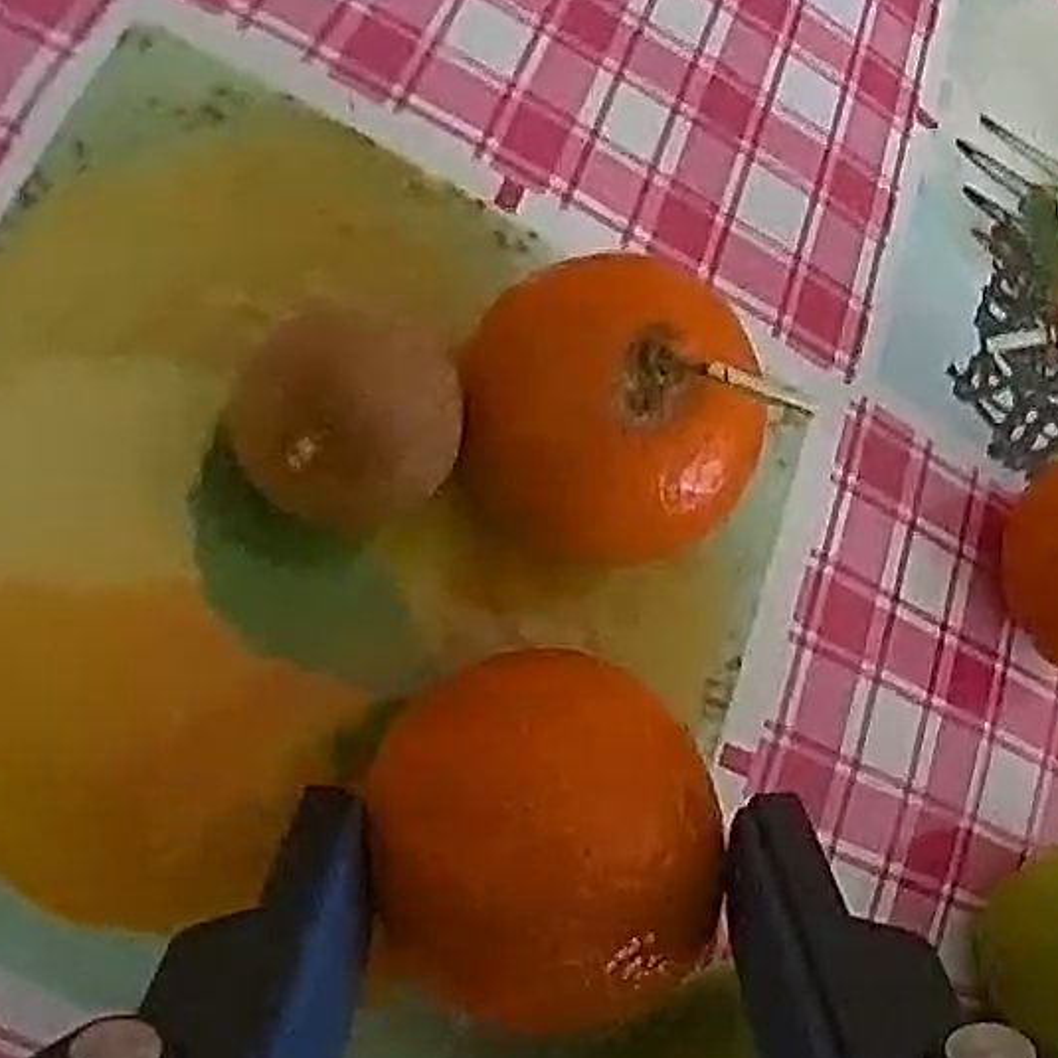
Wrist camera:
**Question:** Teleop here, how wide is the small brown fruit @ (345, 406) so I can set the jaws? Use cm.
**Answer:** 2.6 centimetres.

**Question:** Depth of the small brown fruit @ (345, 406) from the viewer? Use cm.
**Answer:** 12.8 centimetres.

